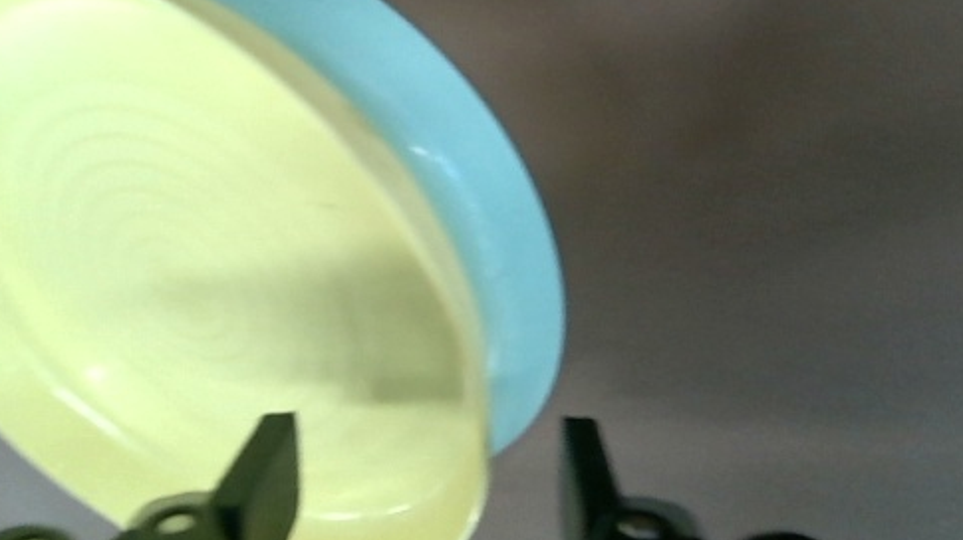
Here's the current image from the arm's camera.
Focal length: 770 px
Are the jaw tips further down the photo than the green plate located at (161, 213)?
yes
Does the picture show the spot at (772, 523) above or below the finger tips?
below
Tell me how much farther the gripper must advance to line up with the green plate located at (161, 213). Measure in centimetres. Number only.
2.5
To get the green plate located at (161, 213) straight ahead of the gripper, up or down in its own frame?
up
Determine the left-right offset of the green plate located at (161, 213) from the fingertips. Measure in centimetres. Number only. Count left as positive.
6.6
